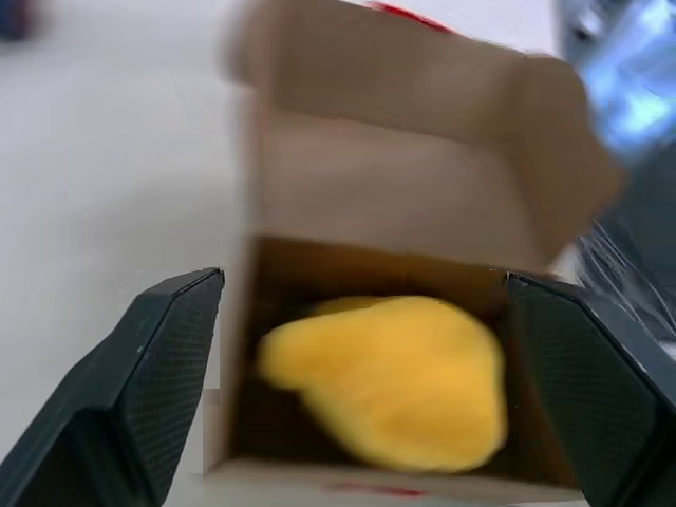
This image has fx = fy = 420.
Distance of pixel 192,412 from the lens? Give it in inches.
3 in

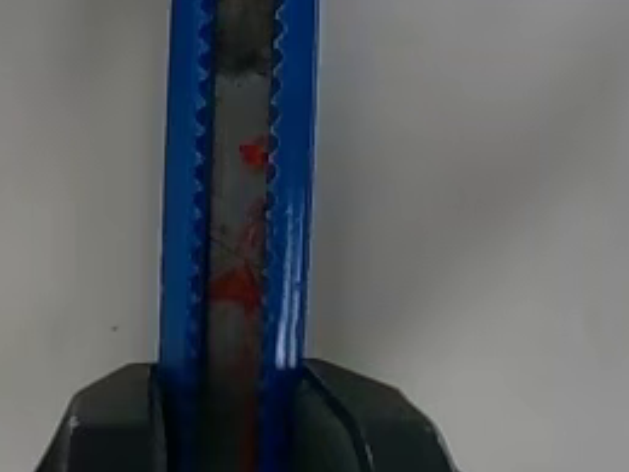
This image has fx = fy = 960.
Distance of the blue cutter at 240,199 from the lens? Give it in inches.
4 in

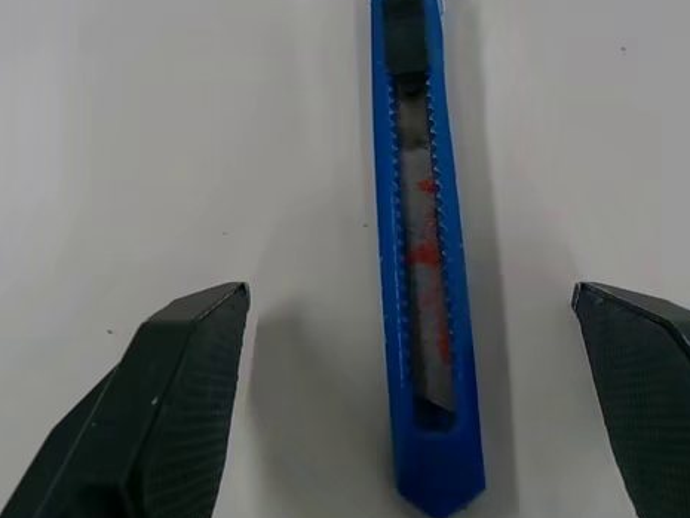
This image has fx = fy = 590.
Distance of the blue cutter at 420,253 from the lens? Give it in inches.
4 in

